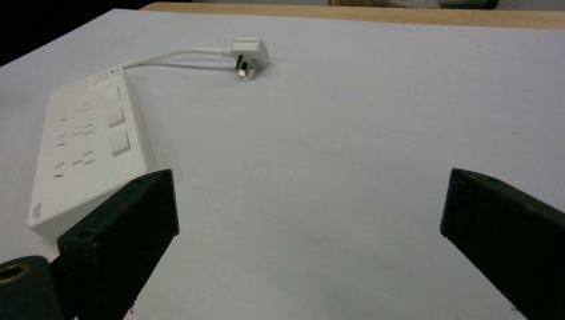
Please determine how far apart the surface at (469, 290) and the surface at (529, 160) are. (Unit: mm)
Estimated: 105 millimeters.
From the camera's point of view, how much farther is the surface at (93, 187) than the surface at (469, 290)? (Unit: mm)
By about 64 millimeters.
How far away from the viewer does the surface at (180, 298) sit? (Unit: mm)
166 millimeters.
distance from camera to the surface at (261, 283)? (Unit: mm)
Estimated at 164 millimeters.
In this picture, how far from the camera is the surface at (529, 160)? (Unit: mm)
190 millimeters or so.
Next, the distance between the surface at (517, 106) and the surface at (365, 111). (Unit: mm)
I'd say 115 millimeters.
